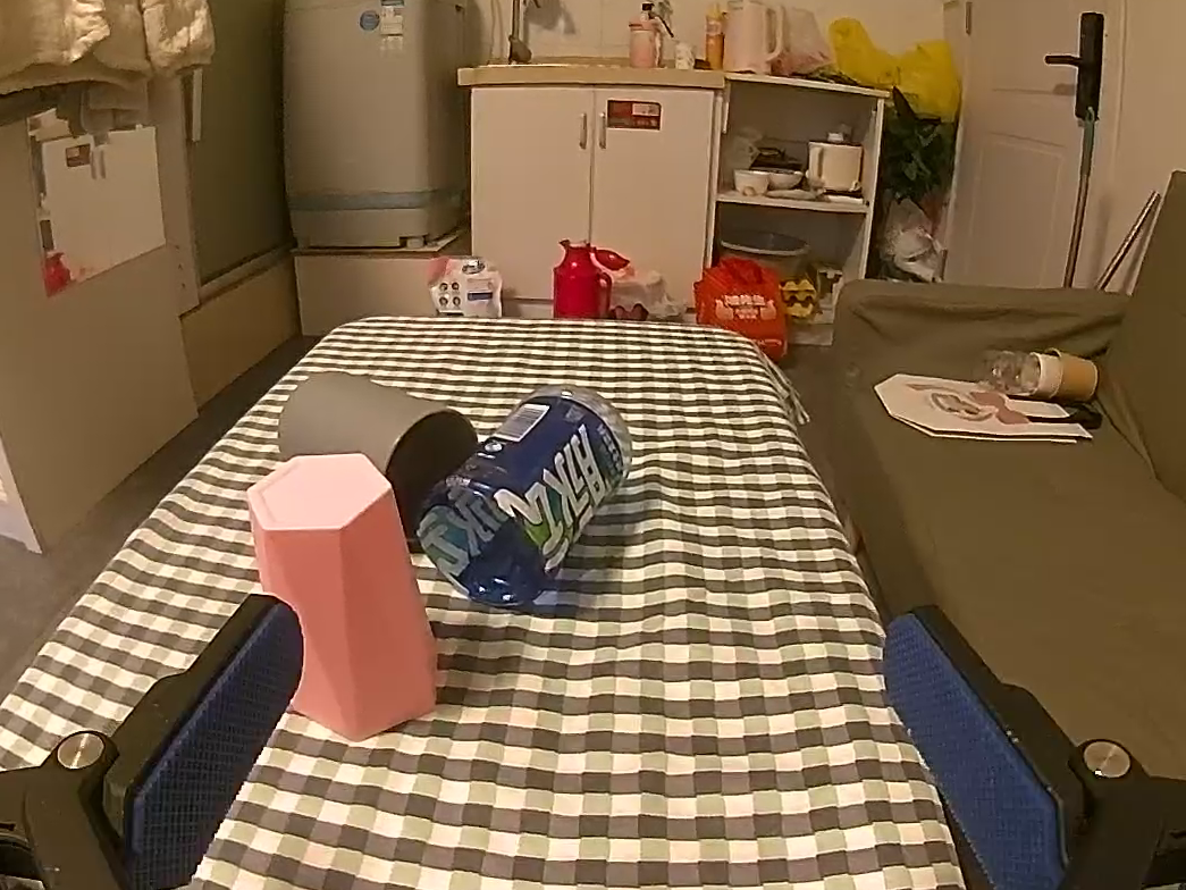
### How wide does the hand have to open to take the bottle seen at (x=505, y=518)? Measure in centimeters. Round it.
about 6 centimeters

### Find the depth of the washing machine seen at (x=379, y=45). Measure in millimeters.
about 1704 millimeters

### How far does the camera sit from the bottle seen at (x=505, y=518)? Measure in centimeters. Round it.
about 28 centimeters

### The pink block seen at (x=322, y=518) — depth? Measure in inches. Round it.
about 8 inches

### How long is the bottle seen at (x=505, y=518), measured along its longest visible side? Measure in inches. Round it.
about 5 inches

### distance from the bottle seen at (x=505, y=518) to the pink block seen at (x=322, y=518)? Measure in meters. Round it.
about 0.09 meters

